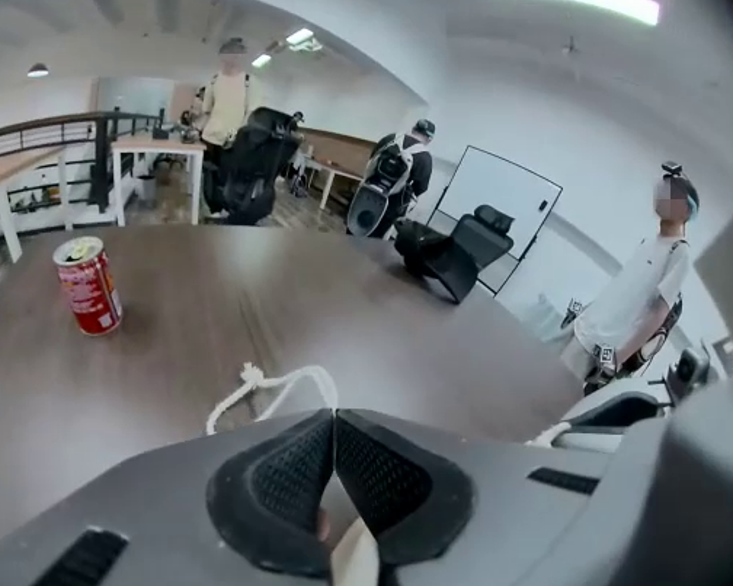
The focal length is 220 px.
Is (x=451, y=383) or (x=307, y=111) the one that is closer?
(x=451, y=383)

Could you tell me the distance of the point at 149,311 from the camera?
17.4 centimetres

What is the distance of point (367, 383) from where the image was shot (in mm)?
242

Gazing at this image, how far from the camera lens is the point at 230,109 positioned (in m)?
1.275

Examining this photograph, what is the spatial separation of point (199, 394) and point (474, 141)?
3.352 metres

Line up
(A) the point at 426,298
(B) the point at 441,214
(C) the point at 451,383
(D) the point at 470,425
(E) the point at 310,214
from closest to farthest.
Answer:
(D) the point at 470,425, (C) the point at 451,383, (A) the point at 426,298, (B) the point at 441,214, (E) the point at 310,214

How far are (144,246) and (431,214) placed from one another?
3.021m

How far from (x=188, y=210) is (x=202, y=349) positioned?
8.489 ft

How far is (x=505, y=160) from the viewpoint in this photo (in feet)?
6.821

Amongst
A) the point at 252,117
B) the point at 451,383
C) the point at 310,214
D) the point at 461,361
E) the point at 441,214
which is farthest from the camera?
the point at 310,214

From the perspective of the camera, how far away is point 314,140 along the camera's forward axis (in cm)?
454.9

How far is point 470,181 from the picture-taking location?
7.849ft

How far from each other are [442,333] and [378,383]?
0.675 ft

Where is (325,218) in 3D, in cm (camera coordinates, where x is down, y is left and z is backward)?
(-115.8, 62.1, -325.7)

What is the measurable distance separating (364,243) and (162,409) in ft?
1.941

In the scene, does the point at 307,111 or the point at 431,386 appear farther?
the point at 307,111

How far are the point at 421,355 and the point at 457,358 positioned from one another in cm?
8.3

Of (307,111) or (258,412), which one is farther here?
(307,111)

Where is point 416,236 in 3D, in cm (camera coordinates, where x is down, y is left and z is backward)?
(-16.3, -14.6, -62.5)

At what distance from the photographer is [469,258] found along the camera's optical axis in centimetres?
59.8

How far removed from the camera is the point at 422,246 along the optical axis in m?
0.623

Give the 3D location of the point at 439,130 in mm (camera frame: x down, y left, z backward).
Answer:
(-2233, -1072, -2630)

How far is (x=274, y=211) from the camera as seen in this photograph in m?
2.711
